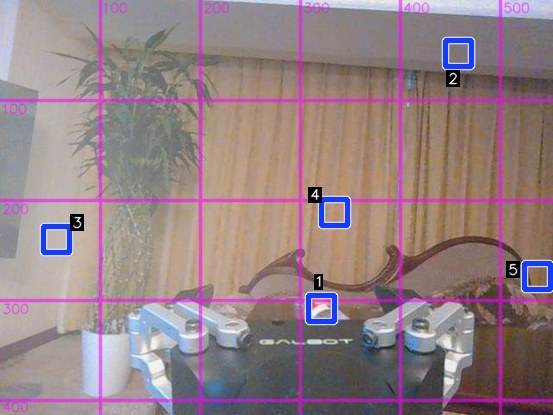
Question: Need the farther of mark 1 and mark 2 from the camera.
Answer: Mark 2.

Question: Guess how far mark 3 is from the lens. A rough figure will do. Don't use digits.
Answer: Two hundred forty-nine centimetres.

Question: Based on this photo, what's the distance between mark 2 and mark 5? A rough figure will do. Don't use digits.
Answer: One hundred seventy-one centimetres.

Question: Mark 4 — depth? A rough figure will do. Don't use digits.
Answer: Two hundred fifty-eight centimetres.

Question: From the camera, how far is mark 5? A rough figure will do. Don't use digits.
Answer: Two hundred forty-nine centimetres.

